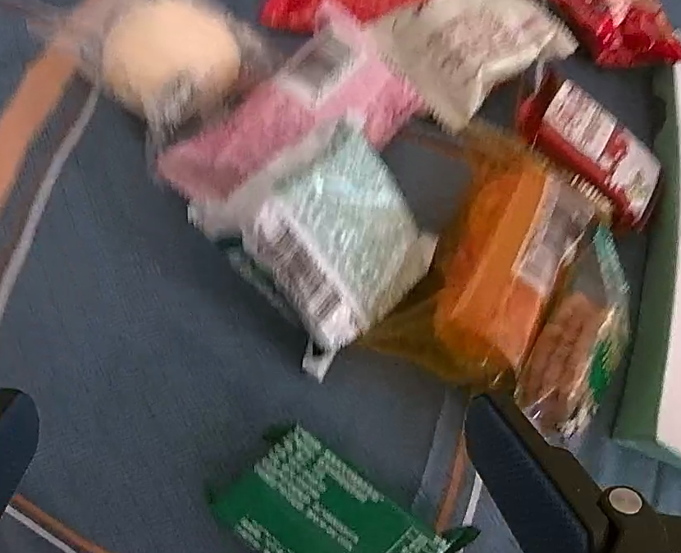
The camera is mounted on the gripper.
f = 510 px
At what distance from the camera does the spot at pixel <249, 285> appear? A rough figure will do. Answer: 19cm.
Distance, the spot at pixel <48, 435> to the spot at pixel <235, 272>? A rough figure will do. Answer: 10cm.
Would you say the spot at pixel <432, 503> sits under 9cm away from the camera? Answer: No.
Where along the depth axis is the spot at pixel <225, 374>, counting from the camera? A rough figure will do. Answer: 18cm.
Give me the direct distance from the spot at pixel <225, 374> to the spot at pixel <100, 372>. A rough figure will do. Answer: 5cm.
depth of the spot at pixel <67, 453>
A rough figure will do. Answer: 16cm.
Give me the depth of the spot at pixel <48, 435>. A rough figure will do. Answer: 16cm.
